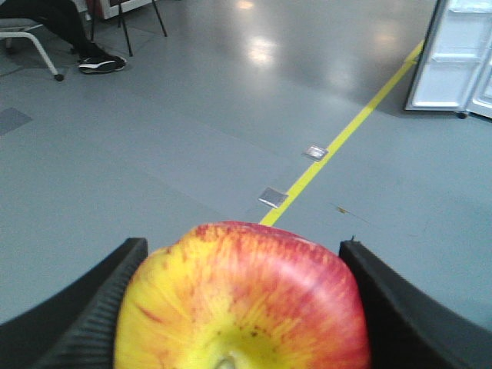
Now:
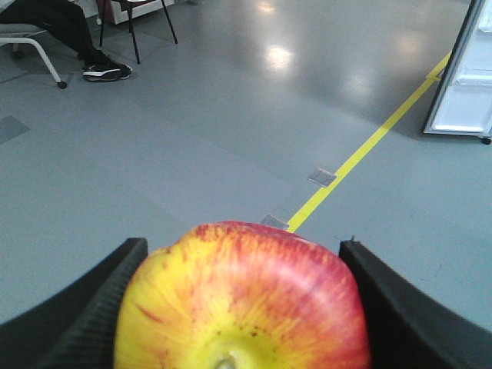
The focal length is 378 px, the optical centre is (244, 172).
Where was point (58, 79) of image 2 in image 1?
[55, 72]
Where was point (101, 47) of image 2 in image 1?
[93, 41]
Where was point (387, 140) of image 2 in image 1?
[373, 118]
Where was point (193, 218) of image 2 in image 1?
[198, 193]
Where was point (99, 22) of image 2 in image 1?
[88, 18]
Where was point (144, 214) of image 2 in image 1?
[152, 191]
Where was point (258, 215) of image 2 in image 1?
[258, 188]
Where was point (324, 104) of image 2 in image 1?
[312, 88]
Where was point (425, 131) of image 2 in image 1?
[406, 108]
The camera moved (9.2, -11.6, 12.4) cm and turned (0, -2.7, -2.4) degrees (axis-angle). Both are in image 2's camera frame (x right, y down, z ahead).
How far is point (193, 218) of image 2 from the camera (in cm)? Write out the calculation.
Match in image 1: (198, 193)
Lens distortion: small
Without the rotation = (198, 193) rotated by (0, 2.7, 2.4) degrees = (215, 191)
Parallax in y = 191 - 218 = -27 px
Pixels from centre = 191 - 172 = 19 px
Depth = (focal length * move down - pixels from centre * move ahead) / parallax = (378 * (-11.6) - 19 * 12.4) / (-27) = (-4384.8 - 235.6) / (-27) = -4620.4 / (-27) = 171.1 cm
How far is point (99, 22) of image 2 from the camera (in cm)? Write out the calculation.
Match in image 1: (88, 18)
Lens distortion: small
Without the rotation = (88, 18) rotated by (0, 2.7, 2.4) degrees = (115, 15)
Parallax in x = 115 - 99 = 16 px
Pixels from centre = 115 - 244 = -129 px
Depth = (focal length * move right - pixels from centre * move ahead) / parallax = (378 * 9.2 - (-129) * 12.4) / 16 = (3477.6 - (-1599.6)) / 16 = 5077.2 / 16 = 317.3 cm
